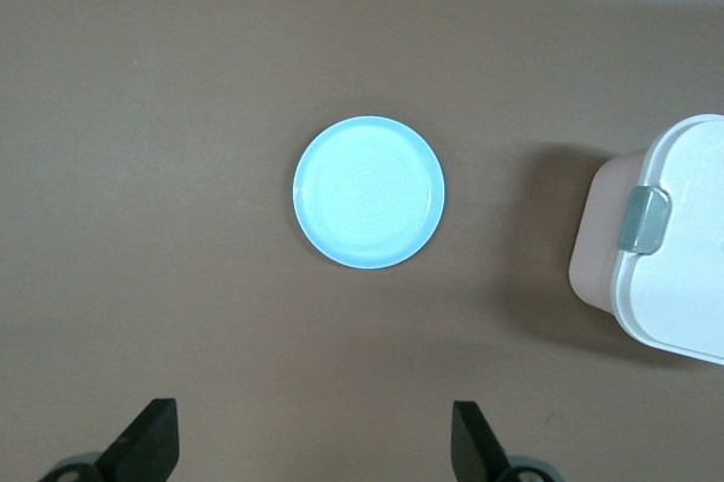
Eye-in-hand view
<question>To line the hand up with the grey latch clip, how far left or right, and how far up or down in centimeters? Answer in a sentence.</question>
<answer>Slide 30.5 centimetres to the right and 6.8 centimetres up.</answer>
